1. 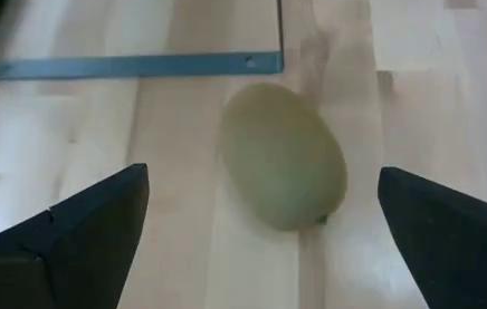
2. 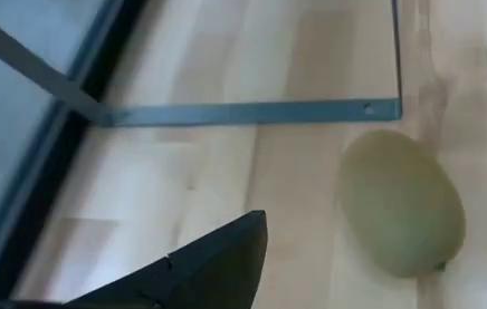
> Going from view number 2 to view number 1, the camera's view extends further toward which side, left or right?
Right.
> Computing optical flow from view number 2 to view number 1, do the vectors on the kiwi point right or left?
Left.
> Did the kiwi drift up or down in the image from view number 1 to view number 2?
Down.
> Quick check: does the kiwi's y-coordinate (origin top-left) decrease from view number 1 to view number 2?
No.
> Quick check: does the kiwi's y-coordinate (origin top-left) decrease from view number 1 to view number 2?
No.
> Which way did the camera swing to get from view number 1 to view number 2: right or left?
Left.
